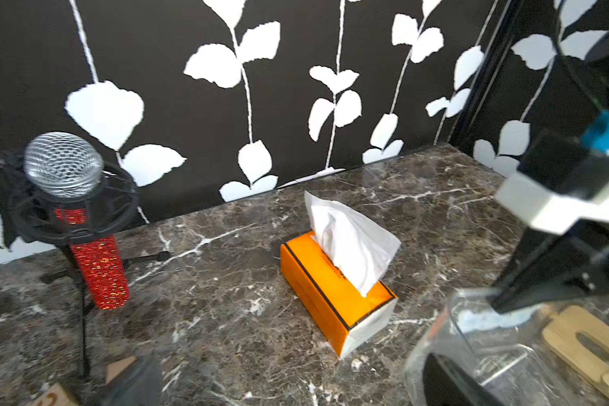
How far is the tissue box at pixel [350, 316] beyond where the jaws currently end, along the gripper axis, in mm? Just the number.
176

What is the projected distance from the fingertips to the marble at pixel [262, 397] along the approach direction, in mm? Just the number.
136

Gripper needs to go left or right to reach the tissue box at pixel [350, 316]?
right

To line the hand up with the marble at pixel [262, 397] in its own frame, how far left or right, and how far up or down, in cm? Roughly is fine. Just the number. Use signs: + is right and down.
(-4, 25)

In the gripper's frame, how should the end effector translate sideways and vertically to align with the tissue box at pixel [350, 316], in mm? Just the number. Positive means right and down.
(71, 160)

